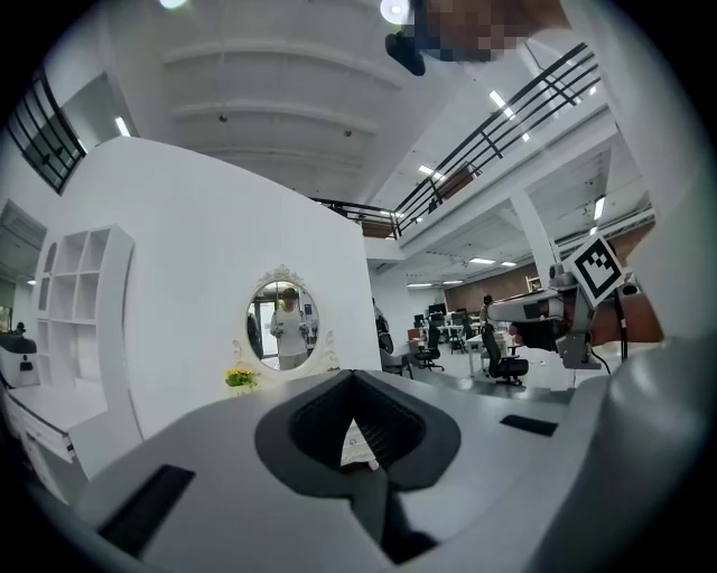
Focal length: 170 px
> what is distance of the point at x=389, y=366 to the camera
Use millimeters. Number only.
2279
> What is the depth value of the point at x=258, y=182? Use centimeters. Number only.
113.3
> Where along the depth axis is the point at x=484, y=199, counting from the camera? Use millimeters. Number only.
1893
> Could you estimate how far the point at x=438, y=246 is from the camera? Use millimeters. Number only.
3338
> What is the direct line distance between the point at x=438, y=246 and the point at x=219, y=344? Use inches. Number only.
149.9
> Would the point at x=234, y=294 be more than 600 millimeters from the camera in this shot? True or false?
True
